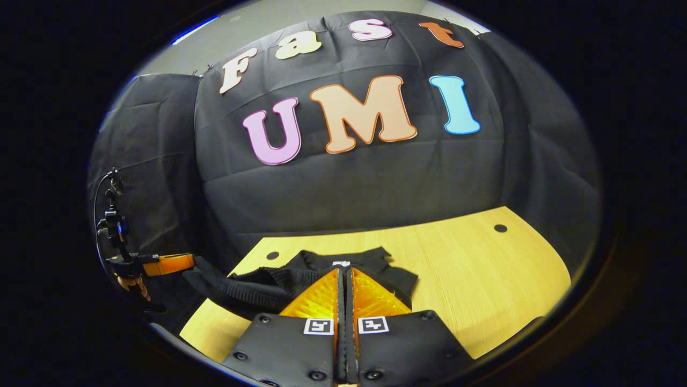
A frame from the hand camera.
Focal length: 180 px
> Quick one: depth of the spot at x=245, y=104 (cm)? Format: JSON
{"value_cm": 58.1}
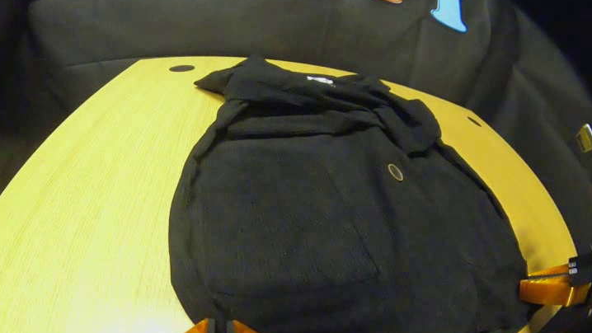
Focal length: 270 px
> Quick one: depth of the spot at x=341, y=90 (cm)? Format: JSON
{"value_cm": 32.0}
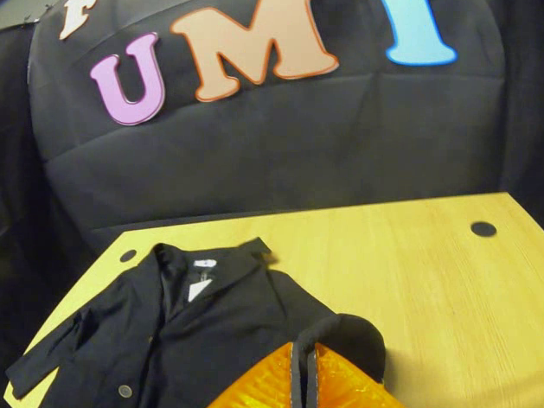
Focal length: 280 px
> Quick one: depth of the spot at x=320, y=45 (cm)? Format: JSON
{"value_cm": 54.6}
